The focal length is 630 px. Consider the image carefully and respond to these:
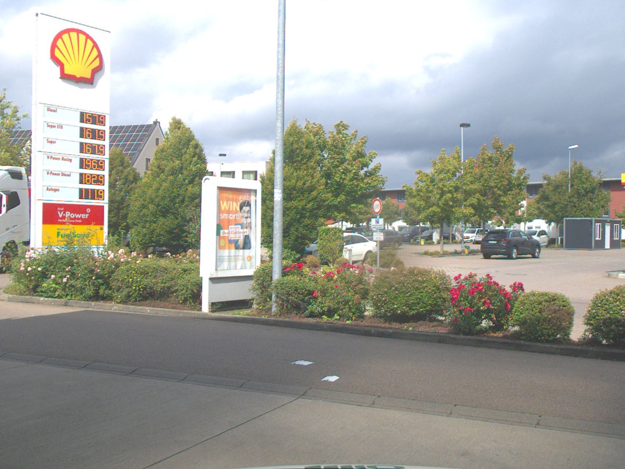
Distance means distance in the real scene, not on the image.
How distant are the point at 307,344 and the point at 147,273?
19.6 feet

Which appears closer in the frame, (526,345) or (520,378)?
(520,378)

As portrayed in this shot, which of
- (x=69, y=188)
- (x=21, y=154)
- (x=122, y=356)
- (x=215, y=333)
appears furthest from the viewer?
(x=21, y=154)

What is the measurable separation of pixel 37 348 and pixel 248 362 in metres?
3.16

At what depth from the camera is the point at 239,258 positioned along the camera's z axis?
44.4 ft

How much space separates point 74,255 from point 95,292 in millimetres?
1037

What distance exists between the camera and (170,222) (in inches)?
1262

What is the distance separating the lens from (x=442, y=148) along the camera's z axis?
3845 cm

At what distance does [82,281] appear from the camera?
1427cm

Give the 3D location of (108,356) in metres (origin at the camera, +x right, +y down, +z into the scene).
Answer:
(-2.65, 1.50, 8.20)

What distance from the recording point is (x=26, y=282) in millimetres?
15188

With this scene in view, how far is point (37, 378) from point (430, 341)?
5349mm

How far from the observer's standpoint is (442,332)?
31.6 ft

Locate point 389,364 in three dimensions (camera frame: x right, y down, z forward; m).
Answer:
(0.94, 1.51, 7.66)

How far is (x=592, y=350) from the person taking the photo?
819 cm

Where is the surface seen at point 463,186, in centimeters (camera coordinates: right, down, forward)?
(943, -287, 3939)

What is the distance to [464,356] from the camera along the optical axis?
8158 millimetres

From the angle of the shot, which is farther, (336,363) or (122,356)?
(122,356)

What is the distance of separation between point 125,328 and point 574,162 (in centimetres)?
5210

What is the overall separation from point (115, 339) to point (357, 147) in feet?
74.8

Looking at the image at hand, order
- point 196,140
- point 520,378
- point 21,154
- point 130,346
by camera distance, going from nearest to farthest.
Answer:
point 520,378, point 130,346, point 196,140, point 21,154

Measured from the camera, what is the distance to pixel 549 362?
7786 mm

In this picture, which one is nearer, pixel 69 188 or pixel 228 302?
pixel 228 302
